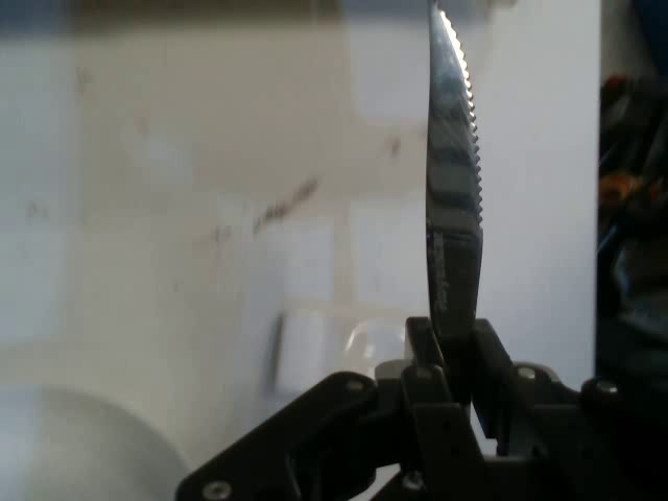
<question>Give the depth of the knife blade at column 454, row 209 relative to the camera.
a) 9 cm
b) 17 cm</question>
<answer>b) 17 cm</answer>
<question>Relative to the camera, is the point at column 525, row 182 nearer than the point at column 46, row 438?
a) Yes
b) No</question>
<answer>b) No</answer>
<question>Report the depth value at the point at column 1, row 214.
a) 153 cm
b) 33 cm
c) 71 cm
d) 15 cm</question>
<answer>b) 33 cm</answer>
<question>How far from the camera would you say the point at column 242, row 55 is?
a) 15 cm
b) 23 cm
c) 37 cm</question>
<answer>c) 37 cm</answer>
